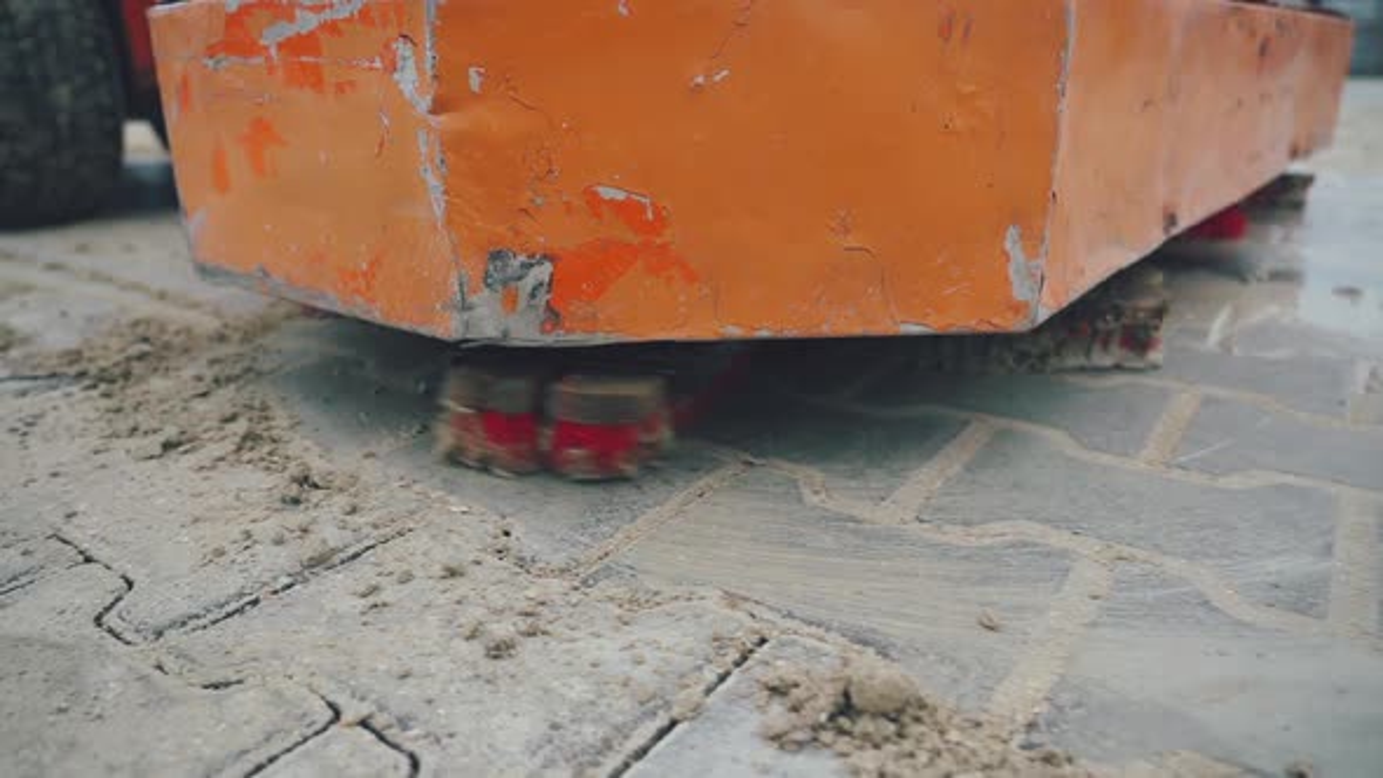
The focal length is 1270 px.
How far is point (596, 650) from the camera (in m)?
0.477
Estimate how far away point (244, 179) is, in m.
0.682
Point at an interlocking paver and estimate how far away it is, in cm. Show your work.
Position in the image: (866, 579)
Edges: (645, 537), (1039, 626)
Apparent size = √((1039 - 645)² + (626 - 537)²) = 404 px
True size ≈ 17.0 cm
Depth = focal length × true size / apparent size = 1270 × 17.0 / 404 = 53.4 cm
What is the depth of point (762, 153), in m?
0.557
